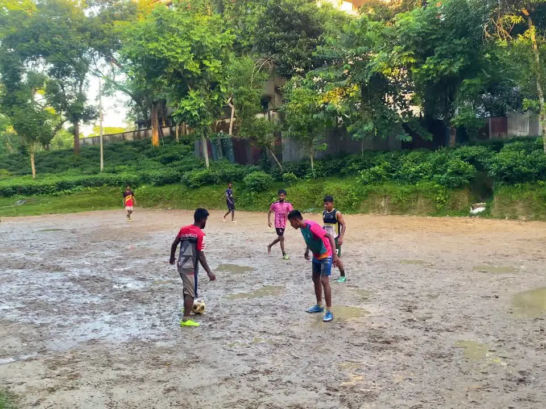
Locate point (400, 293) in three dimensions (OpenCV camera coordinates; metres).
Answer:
(2.14, 1.50, 8.43)

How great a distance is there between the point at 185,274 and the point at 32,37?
40.2 meters

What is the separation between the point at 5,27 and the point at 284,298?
41293 mm

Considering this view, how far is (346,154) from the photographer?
25.9 m

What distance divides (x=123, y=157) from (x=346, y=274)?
37115 millimetres

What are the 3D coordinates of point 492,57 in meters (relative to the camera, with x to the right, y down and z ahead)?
(9.14, -6.14, 21.13)

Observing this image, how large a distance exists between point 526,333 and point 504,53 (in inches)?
620

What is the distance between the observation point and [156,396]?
15.5 feet

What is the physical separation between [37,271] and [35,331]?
16.2 feet

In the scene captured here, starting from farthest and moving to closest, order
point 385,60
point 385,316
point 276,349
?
point 385,60 → point 385,316 → point 276,349

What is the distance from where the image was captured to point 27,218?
86.8 ft

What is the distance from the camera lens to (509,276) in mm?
9392

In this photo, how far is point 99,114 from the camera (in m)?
44.1

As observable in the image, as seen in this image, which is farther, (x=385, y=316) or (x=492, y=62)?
(x=492, y=62)

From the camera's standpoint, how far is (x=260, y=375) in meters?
5.21

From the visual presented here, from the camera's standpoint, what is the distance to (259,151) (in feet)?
102

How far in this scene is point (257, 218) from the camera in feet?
73.6

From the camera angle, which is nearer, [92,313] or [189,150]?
[92,313]

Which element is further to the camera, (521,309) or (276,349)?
(521,309)

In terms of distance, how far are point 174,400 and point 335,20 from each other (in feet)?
92.7

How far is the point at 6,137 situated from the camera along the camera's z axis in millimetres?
55387

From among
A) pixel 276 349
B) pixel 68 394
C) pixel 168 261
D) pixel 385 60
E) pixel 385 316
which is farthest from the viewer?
pixel 385 60

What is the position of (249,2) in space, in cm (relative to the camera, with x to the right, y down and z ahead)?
(-149, -1295, 3183)
